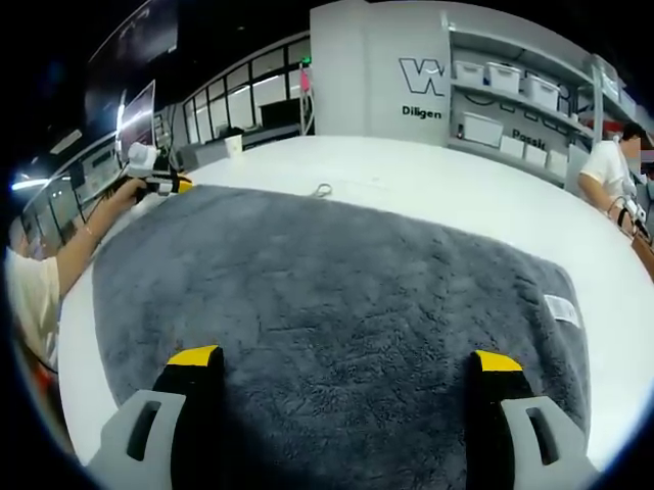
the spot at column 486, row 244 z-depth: 0.195 metres.
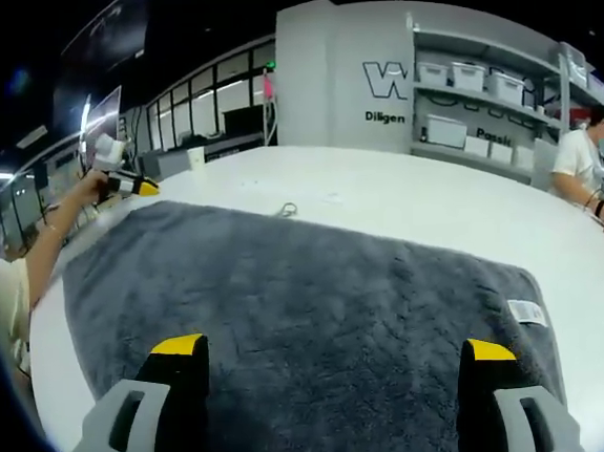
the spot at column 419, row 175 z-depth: 0.523 metres.
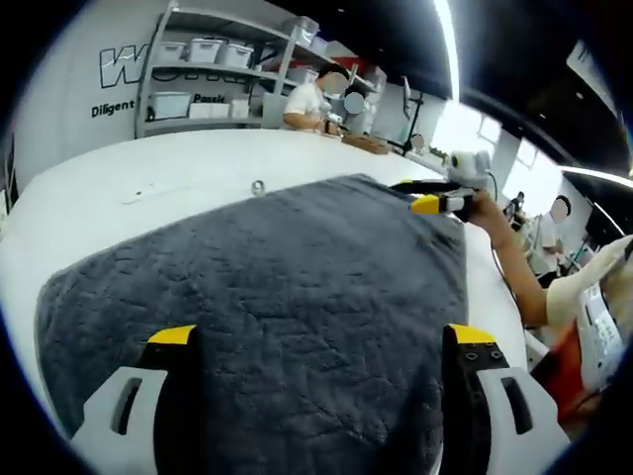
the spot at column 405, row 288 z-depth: 0.209 metres.
